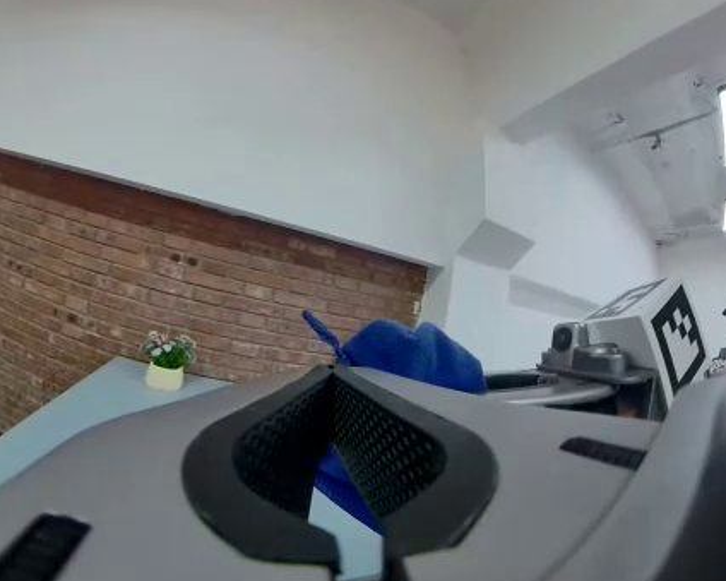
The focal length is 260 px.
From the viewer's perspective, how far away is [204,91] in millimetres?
697

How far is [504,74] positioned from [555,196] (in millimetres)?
1013

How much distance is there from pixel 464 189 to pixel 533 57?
77.3 cm

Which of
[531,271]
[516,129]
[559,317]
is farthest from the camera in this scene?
[559,317]

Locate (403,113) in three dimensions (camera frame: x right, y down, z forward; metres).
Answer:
(0.219, -0.843, 1.070)

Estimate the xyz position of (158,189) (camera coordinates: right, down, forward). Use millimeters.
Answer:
(-726, -336, 696)

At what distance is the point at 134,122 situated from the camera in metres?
0.600

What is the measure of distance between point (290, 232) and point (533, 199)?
48.09 inches

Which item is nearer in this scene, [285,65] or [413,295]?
[285,65]

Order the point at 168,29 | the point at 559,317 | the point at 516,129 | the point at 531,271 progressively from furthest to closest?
the point at 559,317
the point at 531,271
the point at 516,129
the point at 168,29

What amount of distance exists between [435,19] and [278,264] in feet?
6.465

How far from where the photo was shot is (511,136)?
1.101 metres

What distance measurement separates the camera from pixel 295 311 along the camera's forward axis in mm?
1064

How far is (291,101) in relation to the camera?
84.8 cm

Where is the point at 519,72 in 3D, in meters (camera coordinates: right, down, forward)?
(0.828, -1.022, 0.918)

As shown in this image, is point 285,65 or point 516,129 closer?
point 285,65

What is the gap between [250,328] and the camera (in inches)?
39.00

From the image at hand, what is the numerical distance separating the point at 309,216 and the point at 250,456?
927 mm

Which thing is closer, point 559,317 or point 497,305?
point 497,305

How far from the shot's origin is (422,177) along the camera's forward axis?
1.124 meters

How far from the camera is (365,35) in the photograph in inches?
38.05

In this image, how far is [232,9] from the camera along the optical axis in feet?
2.202

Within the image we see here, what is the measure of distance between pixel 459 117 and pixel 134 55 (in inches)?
65.63
